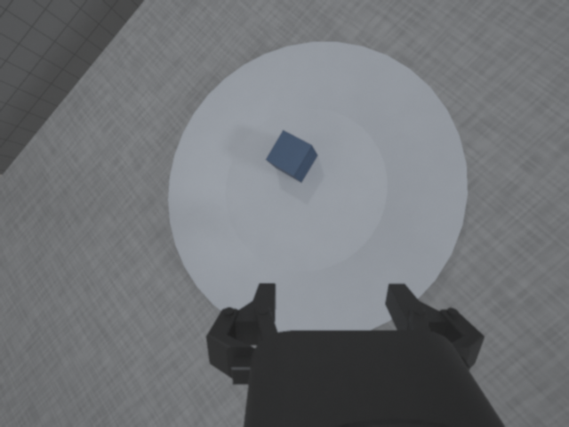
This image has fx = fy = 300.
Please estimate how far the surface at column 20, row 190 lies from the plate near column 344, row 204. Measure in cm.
37.0 centimetres
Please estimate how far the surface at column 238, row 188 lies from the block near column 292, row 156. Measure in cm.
6.3 centimetres
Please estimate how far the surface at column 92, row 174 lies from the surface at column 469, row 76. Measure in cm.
35.9 centimetres
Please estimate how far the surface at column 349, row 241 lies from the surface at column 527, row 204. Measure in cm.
12.1 centimetres
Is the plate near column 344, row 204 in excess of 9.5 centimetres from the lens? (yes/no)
yes
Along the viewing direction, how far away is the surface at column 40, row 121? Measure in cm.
56.7 centimetres
